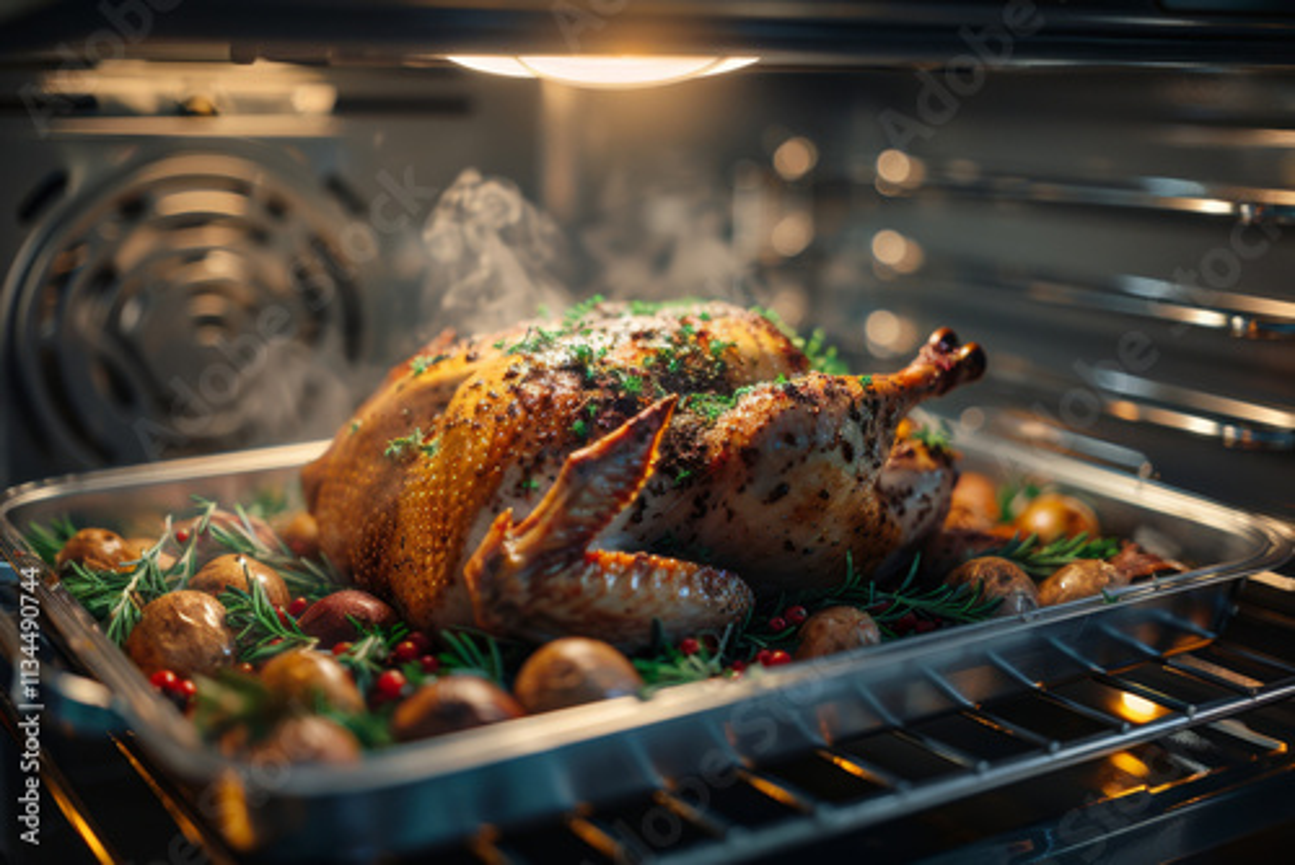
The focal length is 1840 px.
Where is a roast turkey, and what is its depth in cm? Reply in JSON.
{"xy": [630, 475], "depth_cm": 78.6}
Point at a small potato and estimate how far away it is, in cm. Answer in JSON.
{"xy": [573, 674], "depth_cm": 73.4}
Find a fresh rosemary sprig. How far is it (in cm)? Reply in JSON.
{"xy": [876, 604], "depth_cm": 87.6}
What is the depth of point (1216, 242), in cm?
106.8
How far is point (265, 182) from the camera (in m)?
1.11
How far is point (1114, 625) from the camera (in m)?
0.84
